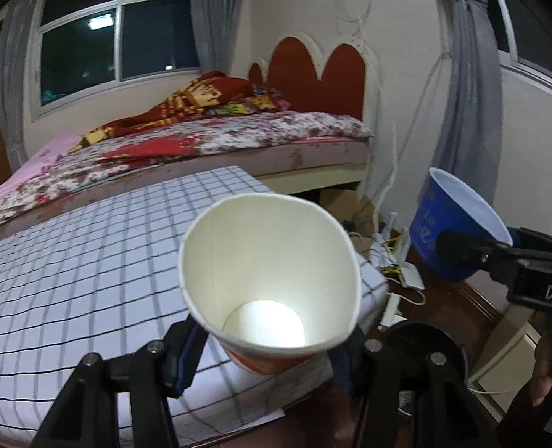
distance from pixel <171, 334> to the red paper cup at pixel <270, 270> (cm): 6.4
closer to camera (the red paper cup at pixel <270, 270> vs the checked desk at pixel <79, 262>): red paper cup
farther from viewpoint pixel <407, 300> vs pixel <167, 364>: pixel <407, 300>
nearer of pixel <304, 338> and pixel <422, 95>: pixel <304, 338>
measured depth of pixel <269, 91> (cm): 146.8
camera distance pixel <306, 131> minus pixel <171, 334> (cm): 77.0
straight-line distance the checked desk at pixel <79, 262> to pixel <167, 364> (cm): 35.8
